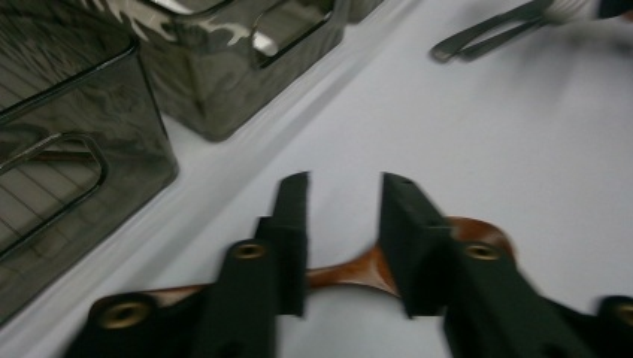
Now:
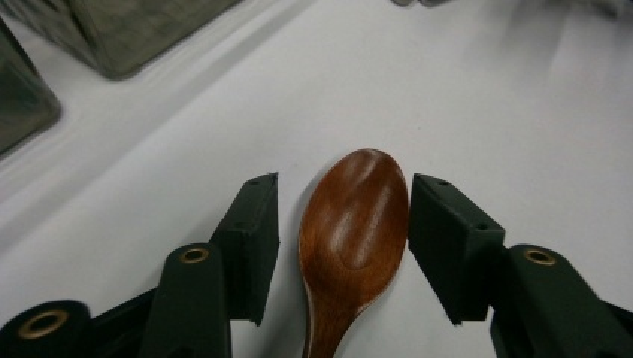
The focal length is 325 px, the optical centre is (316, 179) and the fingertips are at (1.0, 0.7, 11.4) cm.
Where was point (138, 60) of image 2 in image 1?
[232, 125]
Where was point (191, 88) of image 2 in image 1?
[274, 146]
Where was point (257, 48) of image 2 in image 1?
[324, 109]
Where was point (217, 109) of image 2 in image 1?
[297, 163]
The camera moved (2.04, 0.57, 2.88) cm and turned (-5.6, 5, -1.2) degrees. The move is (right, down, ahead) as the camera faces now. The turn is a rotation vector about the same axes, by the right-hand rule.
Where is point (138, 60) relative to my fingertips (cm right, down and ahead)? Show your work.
Match in image 1: (232, 125)
Lens distortion: small
With the camera's turn undone = (232, 125) rotated by (5.6, -5, 1.2) degrees = (200, 88)
Disparity in x = 200 - 138 = 62 px
Pixels from centre = 200 - 316 = -116 px
Depth = (focal length × move right - pixels from centre × move ahead) / disparity = (325 × 2.04 - (-116) × 2.88) / 62 = (663 - (-334.08)) / 62 = 997.08 / 62 = 16.1 cm
Right of the camera = (x - centre x) × depth / focal length = (138 - 316) × 16.1 / 325 = -8.8 cm
Down from the camera = (y - centre y) × depth / focal length = (60 - 179) × 16.1 / 325 = -5.9 cm
Offset = (right, down, depth) - fingertips = (-8.8, -5.9, 16.1) - (1.0, 0.7, 11.4) = (-9.8, -6.6, 4.7) cm
If I closed now, would that point be between the fingertips? no
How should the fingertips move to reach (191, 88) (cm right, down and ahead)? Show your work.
Match in image 1: (274, 146)
Lens distortion: small
With the camera's turn undone = (274, 146) rotated by (5.6, -5, 1.2) degrees = (245, 111)
Disparity in x = 245 - 191 = 54 px
Pixels from centre = 245 - 316 = -71 px
Depth = (focal length × move right - pixels from centre × move ahead) / disparity = (325 × 2.04 - (-71) × 2.88) / 54 = (663 - (-204.48)) / 54 = 867.48 / 54 = 16.1 cm
Right of the camera = (x - centre x) × depth / focal length = (191 - 316) × 16.1 / 325 = -6.2 cm
Down from the camera = (y - centre y) × depth / focal length = (88 - 179) × 16.1 / 325 = -4.5 cm
Offset = (right, down, depth) - fingertips = (-6.2, -4.5, 16.1) - (1.0, 0.7, 11.4) = (-7.2, -5.2, 4.7) cm
If I closed now, would that point be between the fingertips? no
